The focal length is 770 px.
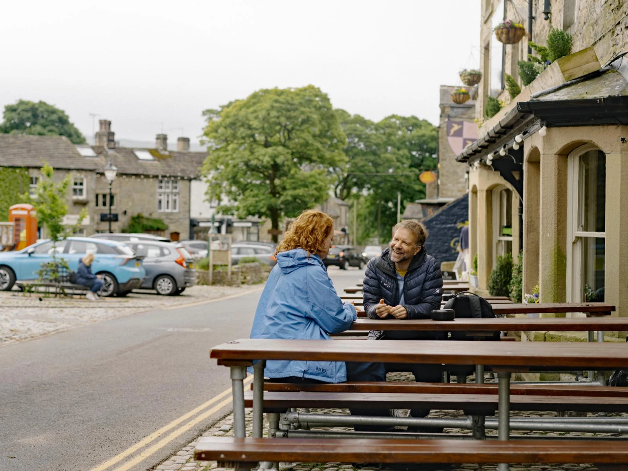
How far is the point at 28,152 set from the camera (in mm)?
56871

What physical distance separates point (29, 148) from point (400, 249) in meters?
56.2

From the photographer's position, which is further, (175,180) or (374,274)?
(175,180)

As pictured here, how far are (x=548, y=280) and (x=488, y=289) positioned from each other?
5026mm

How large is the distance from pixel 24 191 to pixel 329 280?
54.2m

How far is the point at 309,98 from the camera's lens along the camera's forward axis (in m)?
52.6

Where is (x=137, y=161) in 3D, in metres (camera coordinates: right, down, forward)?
(-15.14, -6.33, 66.16)

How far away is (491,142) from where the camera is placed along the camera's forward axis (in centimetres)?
1224

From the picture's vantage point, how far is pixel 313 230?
526cm

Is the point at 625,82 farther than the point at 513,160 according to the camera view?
No

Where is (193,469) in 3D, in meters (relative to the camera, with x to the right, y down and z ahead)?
(-0.87, 1.70, 5.57)

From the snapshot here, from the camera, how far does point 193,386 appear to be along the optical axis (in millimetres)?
8951

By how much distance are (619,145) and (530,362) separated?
14.4ft

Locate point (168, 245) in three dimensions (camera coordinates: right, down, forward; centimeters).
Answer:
(-443, 30, 2339)

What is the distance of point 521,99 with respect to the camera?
1216 cm

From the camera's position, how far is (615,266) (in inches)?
304

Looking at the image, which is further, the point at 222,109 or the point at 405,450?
the point at 222,109

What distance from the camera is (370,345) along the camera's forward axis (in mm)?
4671

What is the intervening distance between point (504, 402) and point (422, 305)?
1865 mm

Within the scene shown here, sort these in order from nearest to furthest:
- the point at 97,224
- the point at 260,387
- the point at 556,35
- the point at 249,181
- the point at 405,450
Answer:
the point at 405,450 < the point at 260,387 < the point at 556,35 < the point at 249,181 < the point at 97,224

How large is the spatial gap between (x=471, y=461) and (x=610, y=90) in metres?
5.26

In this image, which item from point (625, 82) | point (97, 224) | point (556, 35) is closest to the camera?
point (625, 82)

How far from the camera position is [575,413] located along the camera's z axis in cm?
701
